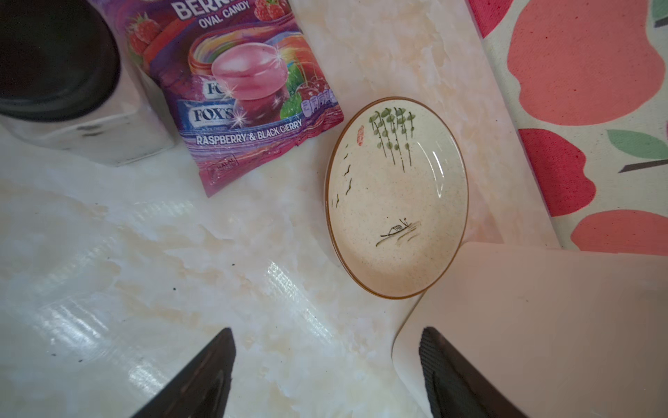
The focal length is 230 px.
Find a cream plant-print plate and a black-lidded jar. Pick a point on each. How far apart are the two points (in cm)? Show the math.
Cream plant-print plate: pixel (395, 199), depth ~ 24.8 cm
Black-lidded jar: pixel (58, 72), depth ~ 6.6 cm
Offset in the image plane ~ 14.9 cm
Depth offset = 24.8 - 6.6 = 18.2 cm
Straight-line distance = sqrt(offset in the image plane**2 + depth offset**2) = sqrt(14.9**2 + 18.2**2) = 23.5 cm
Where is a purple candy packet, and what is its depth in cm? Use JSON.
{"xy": [249, 91], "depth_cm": 15.8}
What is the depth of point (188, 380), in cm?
6.7
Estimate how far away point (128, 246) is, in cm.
15.4
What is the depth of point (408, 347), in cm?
23.8
